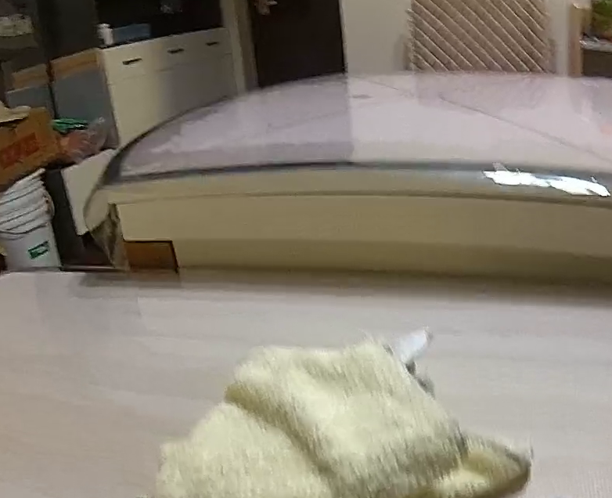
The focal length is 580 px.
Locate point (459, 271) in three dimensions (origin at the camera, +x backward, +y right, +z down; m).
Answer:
(-0.477, 0.128, 0.017)

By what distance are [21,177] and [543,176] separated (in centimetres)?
227.7

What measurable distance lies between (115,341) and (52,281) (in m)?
0.193

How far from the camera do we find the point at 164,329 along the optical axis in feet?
1.486

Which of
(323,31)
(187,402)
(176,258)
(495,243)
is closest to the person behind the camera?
(187,402)

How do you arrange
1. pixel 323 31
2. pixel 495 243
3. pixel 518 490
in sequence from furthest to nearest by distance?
pixel 323 31, pixel 495 243, pixel 518 490

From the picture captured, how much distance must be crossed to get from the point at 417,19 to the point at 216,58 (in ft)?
6.659

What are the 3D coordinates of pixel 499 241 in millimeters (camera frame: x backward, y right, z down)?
(-450, 154, -9)

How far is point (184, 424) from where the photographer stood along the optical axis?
335 mm

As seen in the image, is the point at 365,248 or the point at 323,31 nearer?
the point at 365,248

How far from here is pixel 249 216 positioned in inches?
20.43

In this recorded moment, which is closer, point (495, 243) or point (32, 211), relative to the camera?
point (495, 243)

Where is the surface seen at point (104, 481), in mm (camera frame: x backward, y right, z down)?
(-294, -116, 125)

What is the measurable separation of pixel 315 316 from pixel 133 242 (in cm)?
24.4

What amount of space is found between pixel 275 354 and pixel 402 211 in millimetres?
189

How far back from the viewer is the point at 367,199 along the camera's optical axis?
47.2 centimetres

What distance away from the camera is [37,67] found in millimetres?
2598

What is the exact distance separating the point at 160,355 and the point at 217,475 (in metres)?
0.186

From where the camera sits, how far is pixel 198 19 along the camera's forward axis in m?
3.497

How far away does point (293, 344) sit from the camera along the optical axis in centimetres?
40.4

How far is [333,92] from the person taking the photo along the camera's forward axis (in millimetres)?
908

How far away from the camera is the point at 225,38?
354.6 centimetres

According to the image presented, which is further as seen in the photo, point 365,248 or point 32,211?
point 32,211
